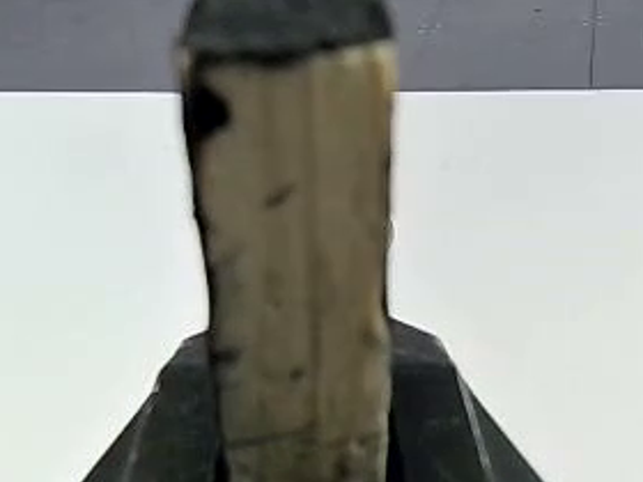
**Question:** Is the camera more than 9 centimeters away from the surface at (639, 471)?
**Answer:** yes

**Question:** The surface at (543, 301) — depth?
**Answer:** roughly 25.9 centimeters

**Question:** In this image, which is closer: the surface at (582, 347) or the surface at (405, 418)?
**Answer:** the surface at (405, 418)

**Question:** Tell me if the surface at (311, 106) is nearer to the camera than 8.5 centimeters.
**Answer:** yes

